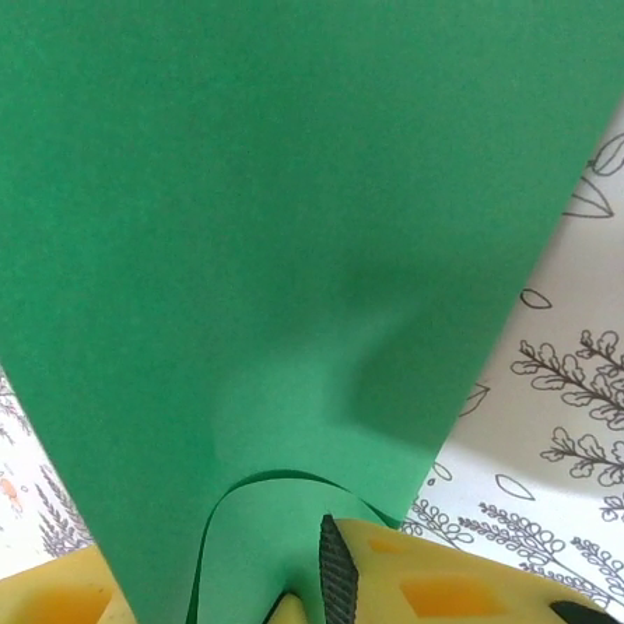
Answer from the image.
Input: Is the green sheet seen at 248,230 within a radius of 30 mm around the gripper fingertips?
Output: No
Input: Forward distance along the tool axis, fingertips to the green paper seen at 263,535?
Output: About 0.5 cm along the axis.
